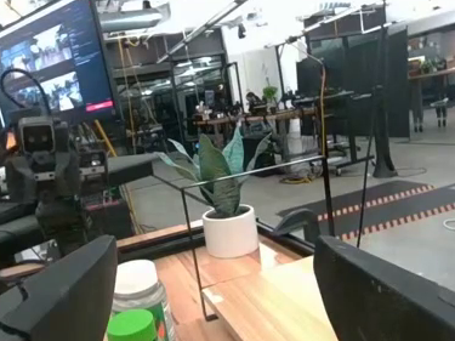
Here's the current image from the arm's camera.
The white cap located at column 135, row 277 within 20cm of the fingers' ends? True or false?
false

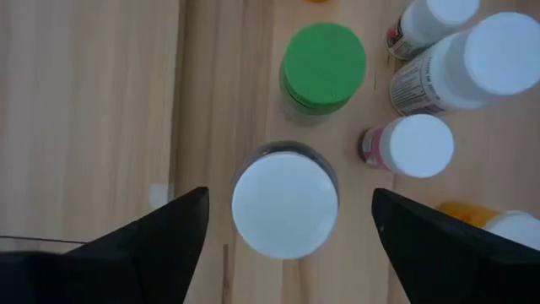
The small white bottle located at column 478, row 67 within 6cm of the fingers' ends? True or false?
false

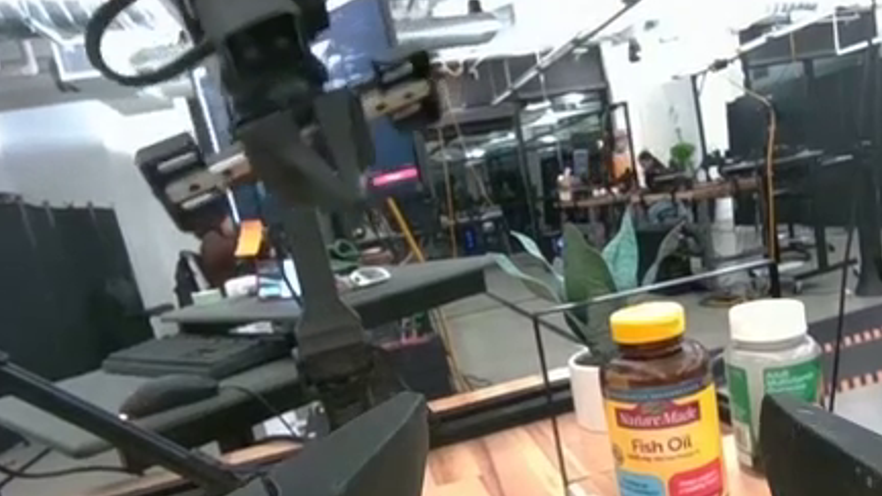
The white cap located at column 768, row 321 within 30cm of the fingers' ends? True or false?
false

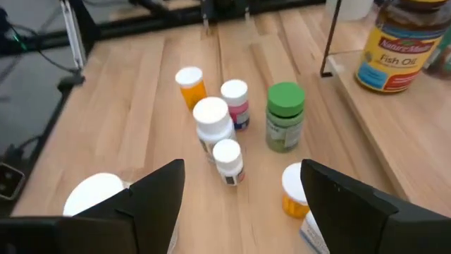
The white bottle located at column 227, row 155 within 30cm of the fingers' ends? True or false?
true

